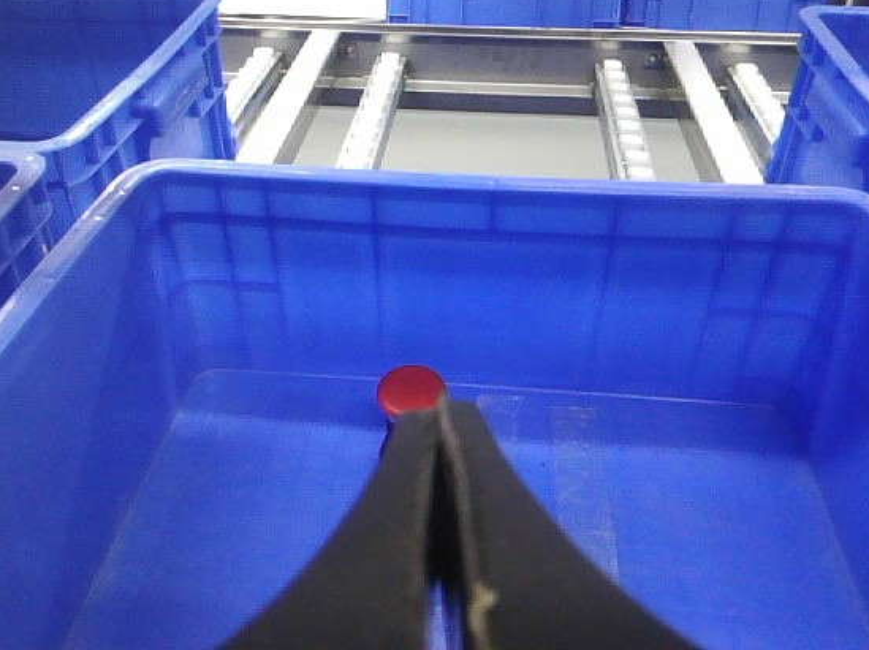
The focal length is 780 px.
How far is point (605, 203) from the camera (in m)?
0.440
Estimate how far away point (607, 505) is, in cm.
45.6
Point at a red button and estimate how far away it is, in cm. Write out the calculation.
Pixel: (413, 388)
Opposite edges: (377, 397), (441, 381)
Apparent size = sqrt((441 - 377)^2 + (397 - 381)^2) = 66 px
True size ≈ 3.7 cm
Distance = focal length * true size / apparent size = 780 * 3.7 / 66 = 43.7 cm
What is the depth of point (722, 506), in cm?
45.5
